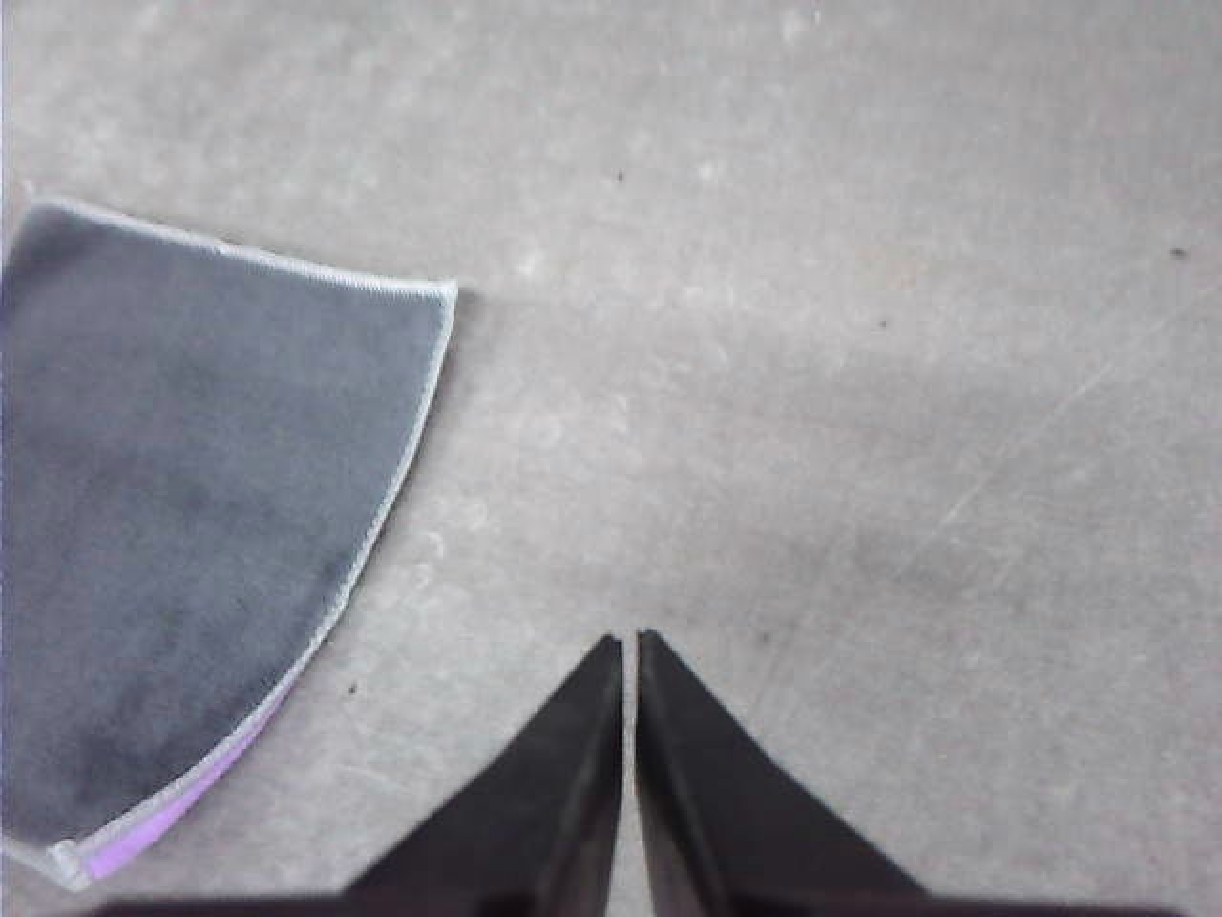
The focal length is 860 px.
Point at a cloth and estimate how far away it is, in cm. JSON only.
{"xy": [174, 518], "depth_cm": 34.3}
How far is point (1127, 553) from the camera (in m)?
0.291
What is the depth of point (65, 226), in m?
0.405
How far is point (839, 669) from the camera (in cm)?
28.9
